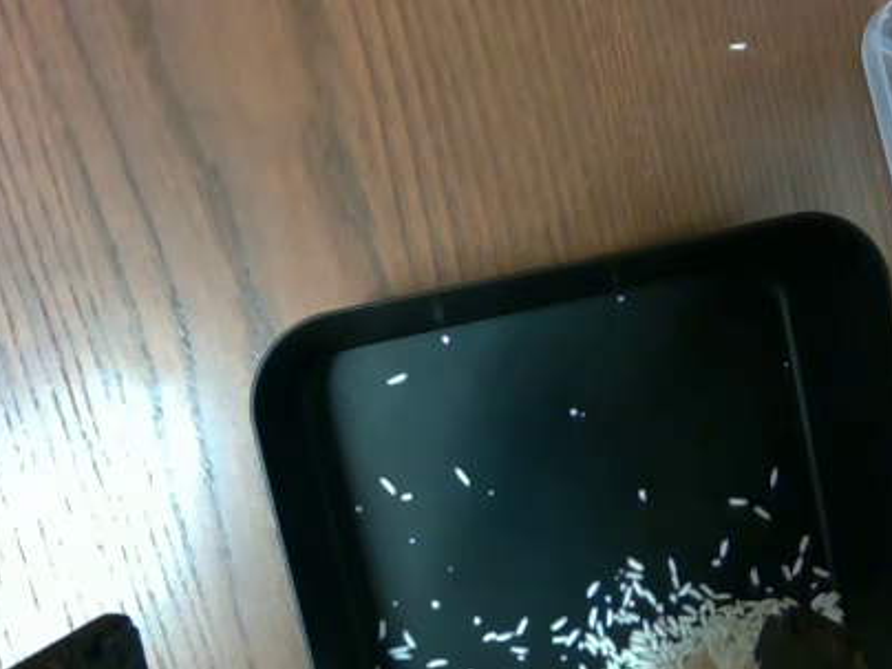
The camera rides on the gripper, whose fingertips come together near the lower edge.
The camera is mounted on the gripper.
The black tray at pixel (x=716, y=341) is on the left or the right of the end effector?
Right.
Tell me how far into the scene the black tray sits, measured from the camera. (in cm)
24.5 cm.
